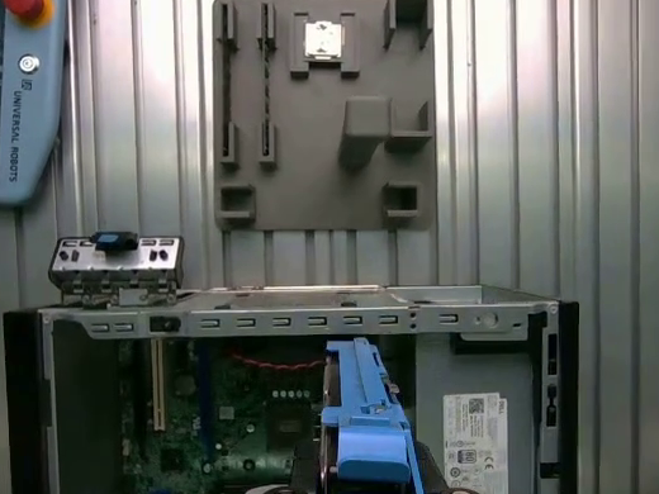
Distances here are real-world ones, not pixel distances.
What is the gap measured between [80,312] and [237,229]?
18.8 centimetres

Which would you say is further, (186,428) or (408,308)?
(186,428)

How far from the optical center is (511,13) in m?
0.488

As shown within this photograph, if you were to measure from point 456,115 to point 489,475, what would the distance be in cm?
32.2

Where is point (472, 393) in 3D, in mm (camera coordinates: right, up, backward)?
(94, -96, -324)

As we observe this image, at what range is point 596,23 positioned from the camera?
0.489 meters

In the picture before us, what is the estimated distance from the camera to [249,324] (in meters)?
0.308

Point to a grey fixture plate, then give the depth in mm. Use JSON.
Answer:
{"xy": [322, 112], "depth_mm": 476}

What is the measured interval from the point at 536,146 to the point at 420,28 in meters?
0.158

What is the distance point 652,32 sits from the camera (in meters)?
0.489

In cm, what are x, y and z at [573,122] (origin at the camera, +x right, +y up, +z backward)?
(23.8, 12.1, -48.9)

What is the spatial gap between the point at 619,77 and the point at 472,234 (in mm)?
209

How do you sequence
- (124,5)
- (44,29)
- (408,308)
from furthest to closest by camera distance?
(124,5) → (44,29) → (408,308)

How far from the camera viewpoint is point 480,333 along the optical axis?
1.019ft

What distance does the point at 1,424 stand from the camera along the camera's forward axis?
1.579 ft

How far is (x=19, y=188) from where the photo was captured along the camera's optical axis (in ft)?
1.462

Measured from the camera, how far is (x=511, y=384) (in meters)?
0.324

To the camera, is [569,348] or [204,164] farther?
[204,164]
